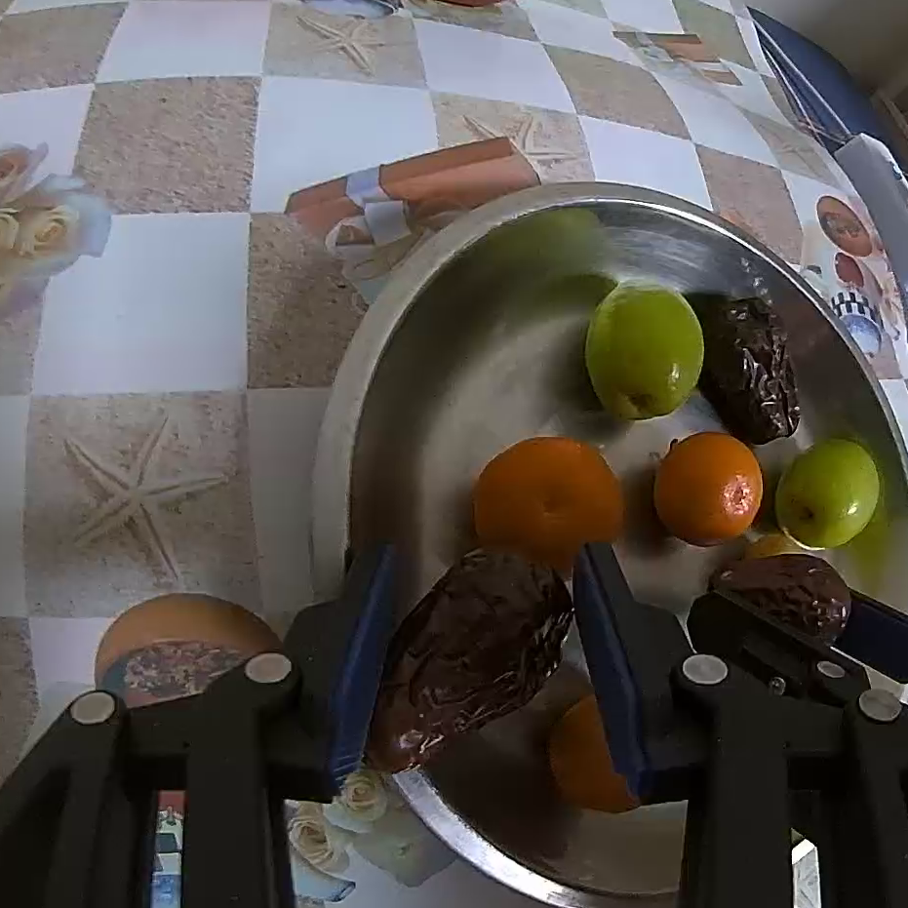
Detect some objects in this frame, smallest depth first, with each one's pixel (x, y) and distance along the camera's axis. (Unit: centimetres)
orange fruit: [584, 774], 13.0 cm
orange fruit: [539, 499], 14.5 cm
orange fruit: [708, 486], 16.8 cm
green fruit: [644, 343], 17.6 cm
green fruit: [829, 494], 18.3 cm

